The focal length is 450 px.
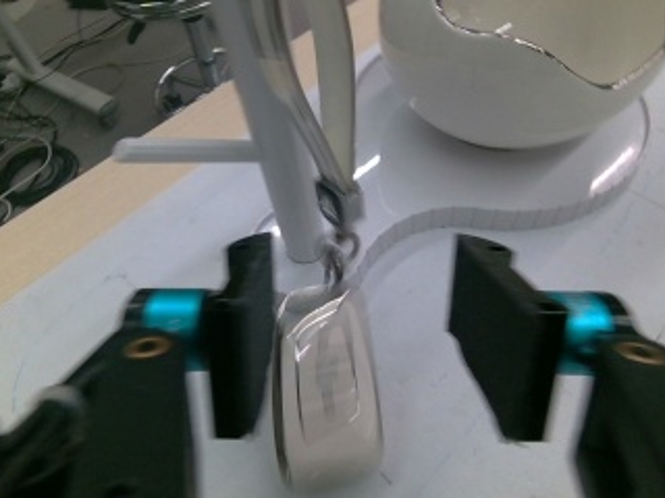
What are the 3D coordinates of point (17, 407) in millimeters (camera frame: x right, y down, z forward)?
(-143, 72, 199)

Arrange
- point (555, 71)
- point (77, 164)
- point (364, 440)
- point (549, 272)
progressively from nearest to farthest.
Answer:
point (364, 440)
point (555, 71)
point (549, 272)
point (77, 164)

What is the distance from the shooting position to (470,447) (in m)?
0.177

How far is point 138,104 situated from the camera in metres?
1.409

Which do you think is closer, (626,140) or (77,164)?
(626,140)

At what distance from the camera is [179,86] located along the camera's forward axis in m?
1.318

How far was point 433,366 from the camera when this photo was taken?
19.6 centimetres

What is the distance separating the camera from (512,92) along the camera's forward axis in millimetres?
187

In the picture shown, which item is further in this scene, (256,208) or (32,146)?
(32,146)

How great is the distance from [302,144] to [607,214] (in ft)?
0.555

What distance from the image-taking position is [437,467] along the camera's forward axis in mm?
173

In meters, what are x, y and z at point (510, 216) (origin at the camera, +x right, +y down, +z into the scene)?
(0.088, -0.016, 0.227)

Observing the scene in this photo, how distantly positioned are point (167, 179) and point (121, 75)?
4.816ft

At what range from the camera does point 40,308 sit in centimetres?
22.9

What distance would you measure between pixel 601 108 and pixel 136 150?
7.36 inches

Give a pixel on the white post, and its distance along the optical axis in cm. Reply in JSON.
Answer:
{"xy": [269, 125], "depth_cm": 14.8}

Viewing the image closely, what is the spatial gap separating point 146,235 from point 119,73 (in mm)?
1531

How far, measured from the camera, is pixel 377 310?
8.39 inches
